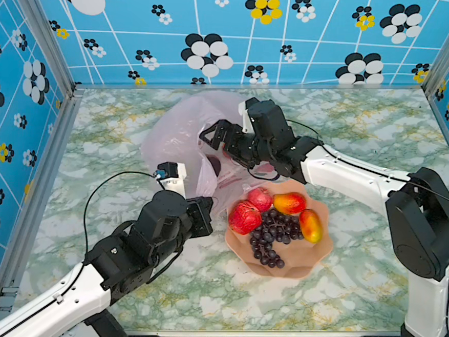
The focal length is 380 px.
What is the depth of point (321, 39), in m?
1.139
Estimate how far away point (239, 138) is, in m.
0.812
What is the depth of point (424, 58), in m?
1.181
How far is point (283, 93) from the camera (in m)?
1.221
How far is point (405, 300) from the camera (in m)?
0.822
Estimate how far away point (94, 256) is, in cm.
55.1
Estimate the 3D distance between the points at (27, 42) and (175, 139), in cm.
50.2
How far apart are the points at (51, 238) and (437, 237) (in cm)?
82.2
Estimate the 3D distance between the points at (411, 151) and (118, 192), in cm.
81.9
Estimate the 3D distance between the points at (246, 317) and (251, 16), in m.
0.768
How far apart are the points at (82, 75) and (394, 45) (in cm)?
99.1
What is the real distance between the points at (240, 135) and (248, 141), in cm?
3.2
